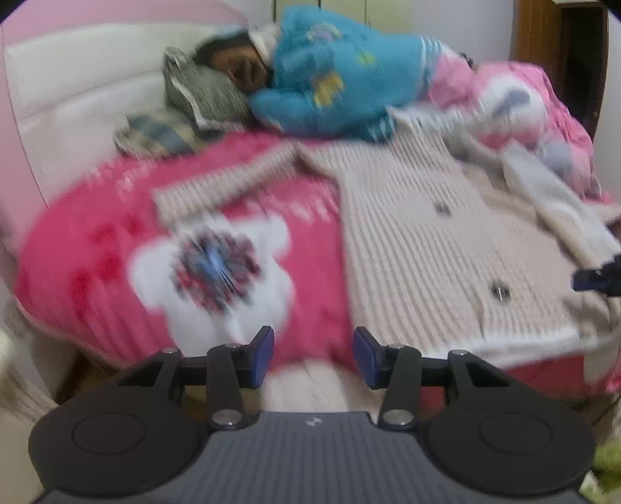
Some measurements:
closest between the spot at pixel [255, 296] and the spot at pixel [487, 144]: The spot at pixel [255, 296]
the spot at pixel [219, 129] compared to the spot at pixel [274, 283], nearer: The spot at pixel [274, 283]
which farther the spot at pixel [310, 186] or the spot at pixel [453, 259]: The spot at pixel [310, 186]
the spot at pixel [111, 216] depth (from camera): 16.4 inches
